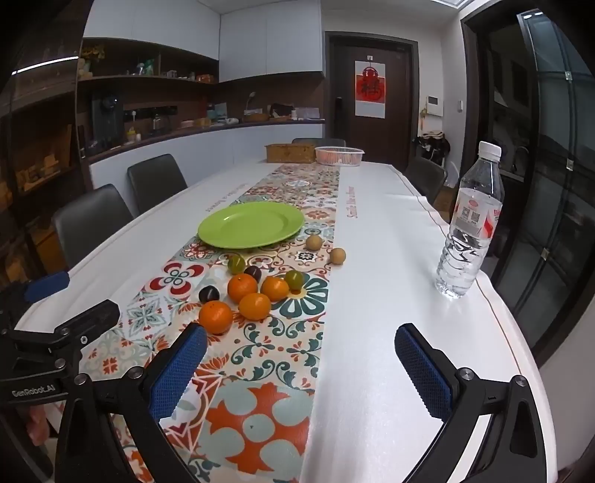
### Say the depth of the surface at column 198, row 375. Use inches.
7.7

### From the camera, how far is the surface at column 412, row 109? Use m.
1.799

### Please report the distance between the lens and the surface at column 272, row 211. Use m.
0.520

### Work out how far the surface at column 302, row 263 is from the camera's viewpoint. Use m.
0.366

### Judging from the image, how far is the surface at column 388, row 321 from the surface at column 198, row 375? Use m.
0.226

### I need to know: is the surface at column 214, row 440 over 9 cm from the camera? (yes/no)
yes

